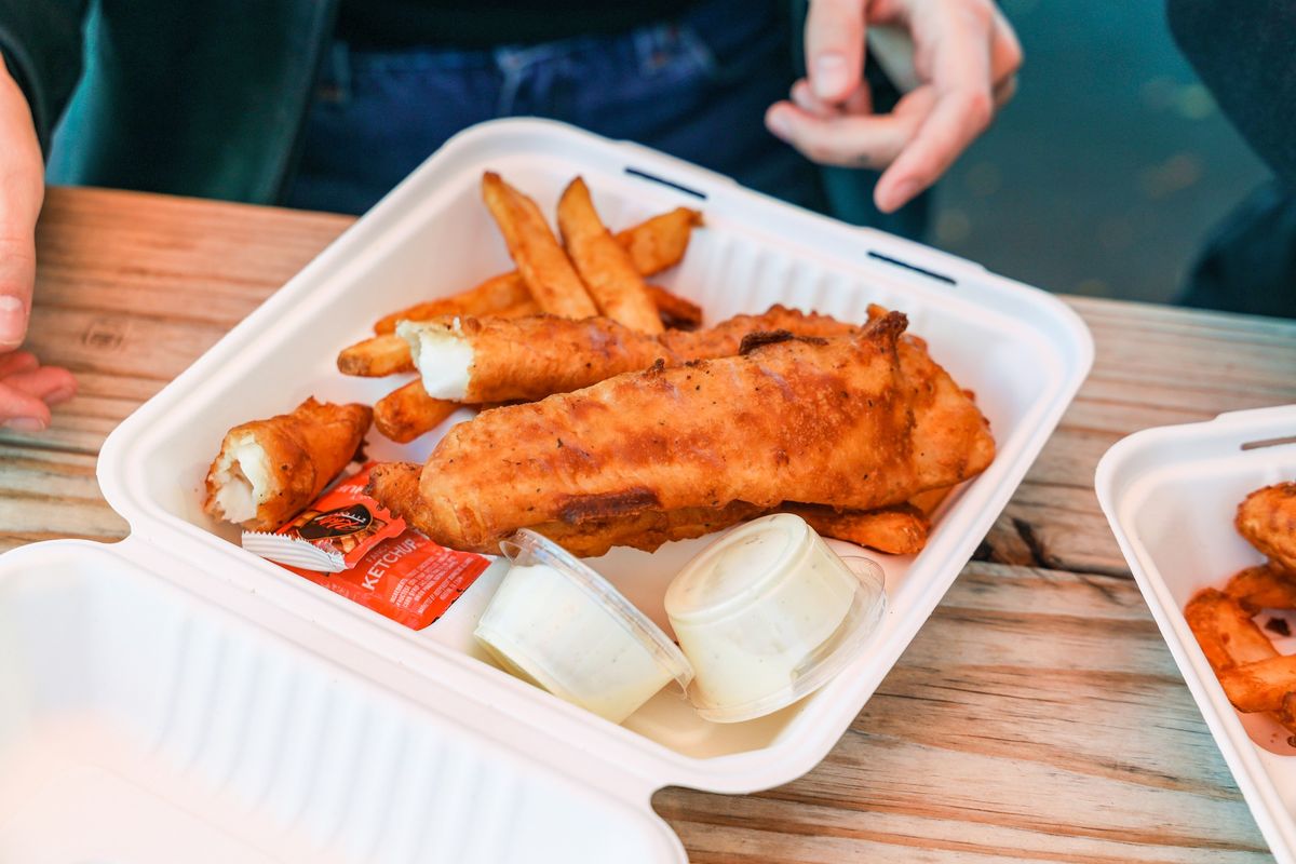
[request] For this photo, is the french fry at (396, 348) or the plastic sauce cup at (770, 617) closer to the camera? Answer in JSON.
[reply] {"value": "plastic sauce cup"}
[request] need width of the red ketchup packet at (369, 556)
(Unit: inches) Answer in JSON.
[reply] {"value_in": 1.7}
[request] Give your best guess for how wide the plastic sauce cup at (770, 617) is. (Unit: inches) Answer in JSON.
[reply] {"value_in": 2.5}
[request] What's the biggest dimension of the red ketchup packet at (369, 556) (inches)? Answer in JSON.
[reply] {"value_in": 2.8}
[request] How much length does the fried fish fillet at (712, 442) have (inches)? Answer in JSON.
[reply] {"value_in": 6.7}
